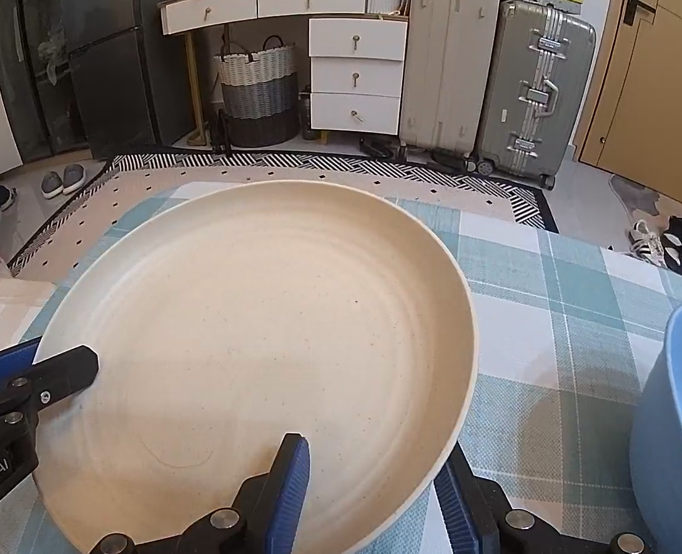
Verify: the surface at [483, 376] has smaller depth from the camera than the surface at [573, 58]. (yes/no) yes
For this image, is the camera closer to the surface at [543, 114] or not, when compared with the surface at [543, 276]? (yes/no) no
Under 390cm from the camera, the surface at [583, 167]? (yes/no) yes
